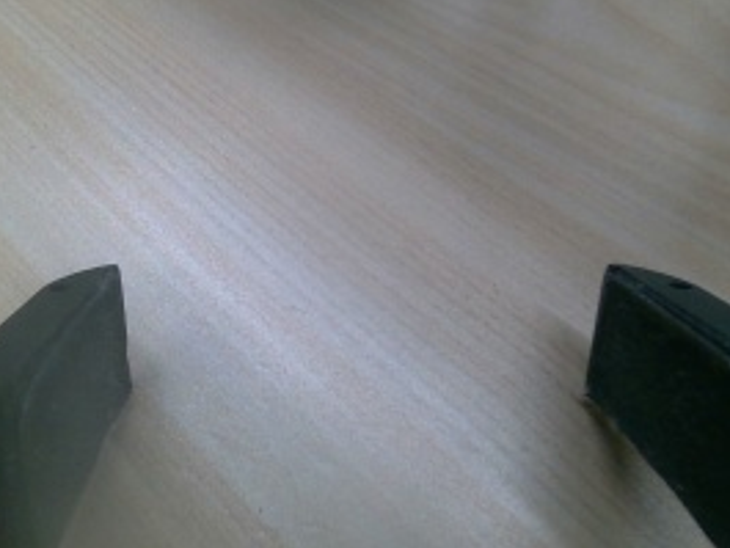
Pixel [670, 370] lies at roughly 3.1 inches from the camera.
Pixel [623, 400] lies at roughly 3.4 inches from the camera.
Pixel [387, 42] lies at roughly 5.7 inches from the camera.
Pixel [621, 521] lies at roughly 3.9 inches from the camera.
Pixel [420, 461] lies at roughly 3.9 inches from the camera.
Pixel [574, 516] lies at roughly 3.8 inches from the camera.
